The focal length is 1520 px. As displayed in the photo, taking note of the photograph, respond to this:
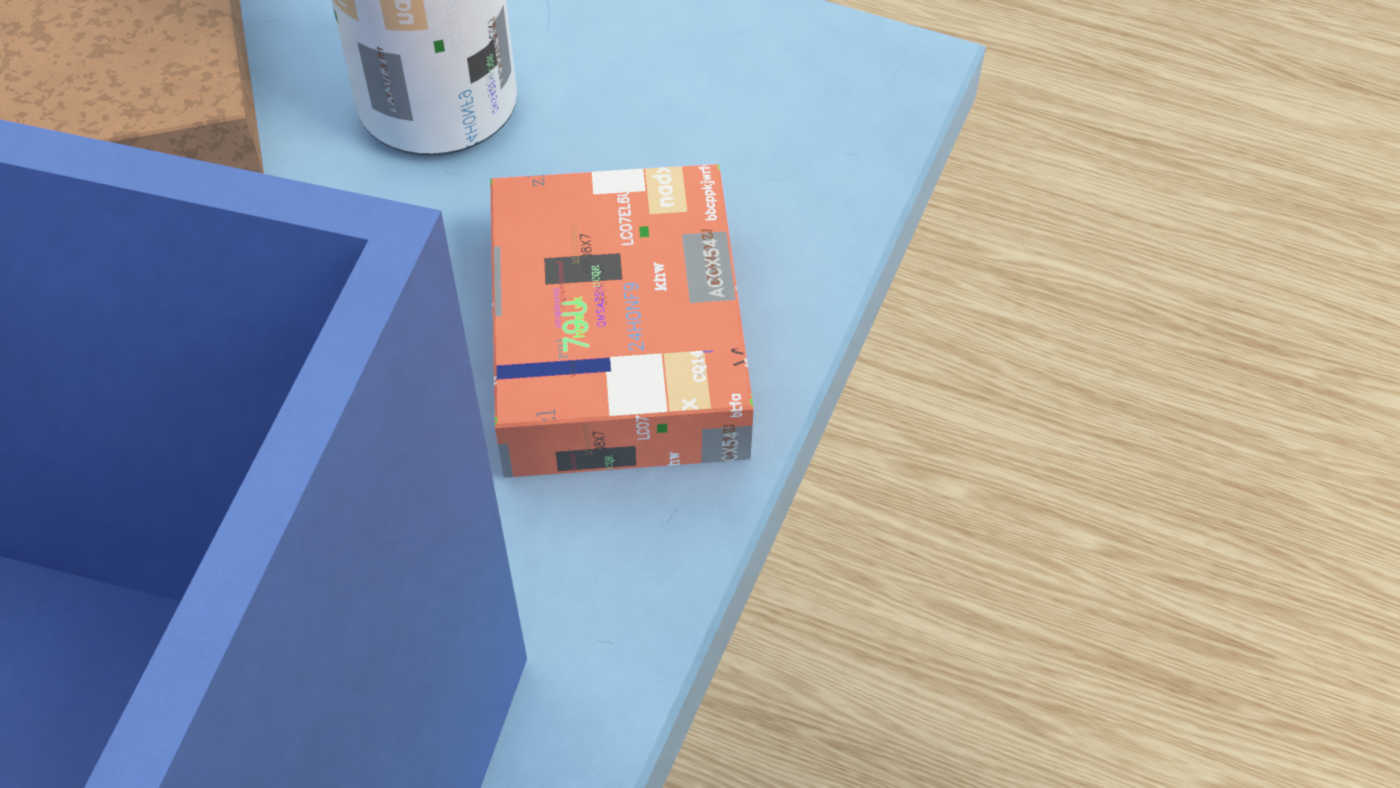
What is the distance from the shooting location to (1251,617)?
124.5 centimetres

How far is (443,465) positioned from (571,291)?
152mm

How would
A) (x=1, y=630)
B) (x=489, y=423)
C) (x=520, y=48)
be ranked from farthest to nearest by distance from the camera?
(x=520, y=48), (x=489, y=423), (x=1, y=630)

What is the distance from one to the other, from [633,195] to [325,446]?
0.784ft

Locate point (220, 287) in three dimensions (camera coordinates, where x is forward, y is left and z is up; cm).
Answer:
(27.3, 8.6, 1.9)

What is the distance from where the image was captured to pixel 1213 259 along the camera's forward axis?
1.47m

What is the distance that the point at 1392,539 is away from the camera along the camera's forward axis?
50.77 inches

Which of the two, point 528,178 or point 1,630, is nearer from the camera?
point 1,630

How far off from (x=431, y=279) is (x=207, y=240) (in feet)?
0.13

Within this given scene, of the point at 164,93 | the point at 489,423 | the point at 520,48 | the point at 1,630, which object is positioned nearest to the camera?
the point at 1,630

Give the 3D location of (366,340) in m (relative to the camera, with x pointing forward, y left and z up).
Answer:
(0.238, 0.052, 0.008)

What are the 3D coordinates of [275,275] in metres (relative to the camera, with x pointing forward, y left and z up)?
(0.265, 0.074, 0.021)

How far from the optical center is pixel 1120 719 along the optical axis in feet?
3.91

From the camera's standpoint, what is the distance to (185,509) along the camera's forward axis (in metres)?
0.35

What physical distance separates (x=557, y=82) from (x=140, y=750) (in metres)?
0.35

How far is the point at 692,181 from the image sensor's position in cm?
45.6

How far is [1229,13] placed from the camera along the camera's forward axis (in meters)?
1.68

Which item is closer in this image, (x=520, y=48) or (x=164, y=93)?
(x=164, y=93)

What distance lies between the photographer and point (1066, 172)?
60.46 inches

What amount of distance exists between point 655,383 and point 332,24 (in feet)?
0.69

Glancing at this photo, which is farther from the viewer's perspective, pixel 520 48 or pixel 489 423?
pixel 520 48

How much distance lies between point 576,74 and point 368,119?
74 millimetres

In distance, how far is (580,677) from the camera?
1.281 feet
